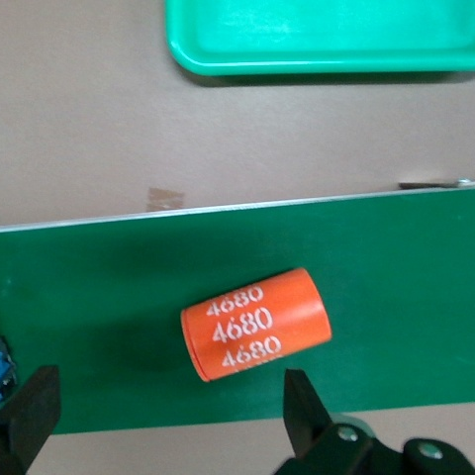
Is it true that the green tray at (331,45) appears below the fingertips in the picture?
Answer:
No.
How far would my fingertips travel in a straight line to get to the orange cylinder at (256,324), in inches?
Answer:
2.9 in.
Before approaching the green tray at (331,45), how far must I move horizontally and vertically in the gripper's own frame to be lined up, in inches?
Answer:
Right: 4.4 in / up: 7.5 in.
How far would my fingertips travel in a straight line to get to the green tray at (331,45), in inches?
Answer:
10.5 in.
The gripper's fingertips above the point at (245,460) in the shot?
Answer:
Yes.
